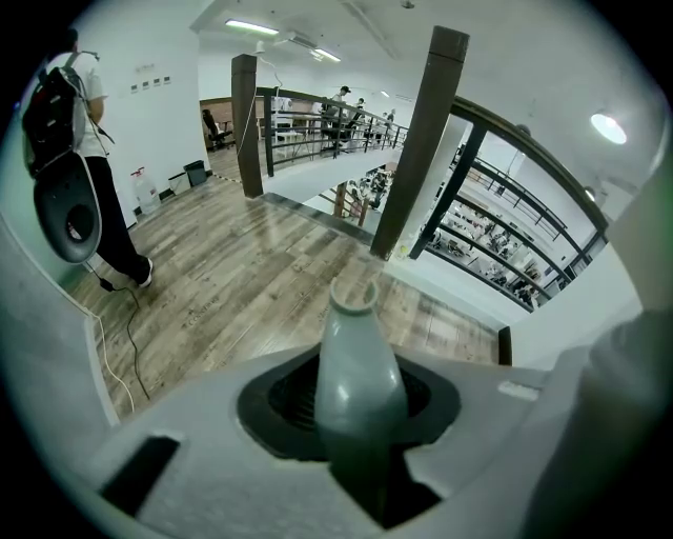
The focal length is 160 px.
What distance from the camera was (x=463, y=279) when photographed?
1030mm

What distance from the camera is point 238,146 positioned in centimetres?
114.1

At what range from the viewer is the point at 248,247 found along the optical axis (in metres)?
1.069

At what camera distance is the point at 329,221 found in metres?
1.412

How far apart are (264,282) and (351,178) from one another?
3351 millimetres

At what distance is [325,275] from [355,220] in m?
3.477

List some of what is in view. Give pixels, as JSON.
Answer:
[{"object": "pale grey dustpan handle", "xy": [358, 363]}]

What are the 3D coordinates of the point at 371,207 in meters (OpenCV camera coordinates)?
(0.780, -1.558, 3.994)

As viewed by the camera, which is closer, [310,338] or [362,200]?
[310,338]

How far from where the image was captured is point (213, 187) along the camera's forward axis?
1.689 metres

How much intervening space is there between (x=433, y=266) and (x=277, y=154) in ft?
12.029

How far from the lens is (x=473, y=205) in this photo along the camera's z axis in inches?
25.99

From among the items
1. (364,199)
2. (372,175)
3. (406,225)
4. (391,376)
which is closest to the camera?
(391,376)

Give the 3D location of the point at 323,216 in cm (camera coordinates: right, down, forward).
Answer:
(-17.5, -48.0, 145.4)

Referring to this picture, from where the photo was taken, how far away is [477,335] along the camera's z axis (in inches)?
33.41

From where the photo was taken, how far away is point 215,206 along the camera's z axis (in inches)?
54.43

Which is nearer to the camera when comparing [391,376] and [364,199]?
[391,376]

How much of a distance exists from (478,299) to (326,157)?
10.617 ft
